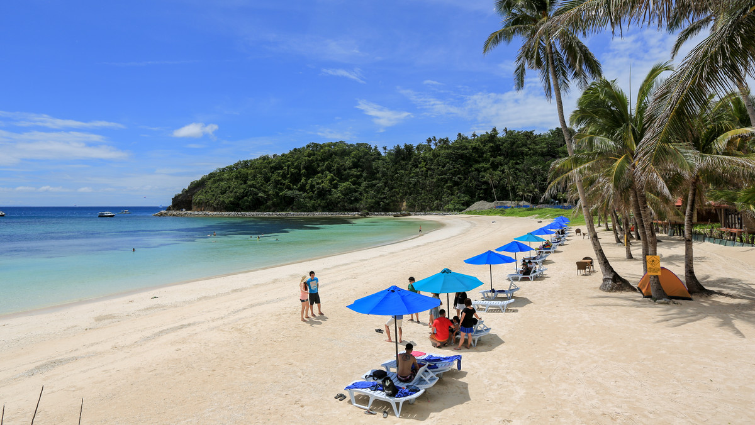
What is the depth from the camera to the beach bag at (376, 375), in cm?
590.2
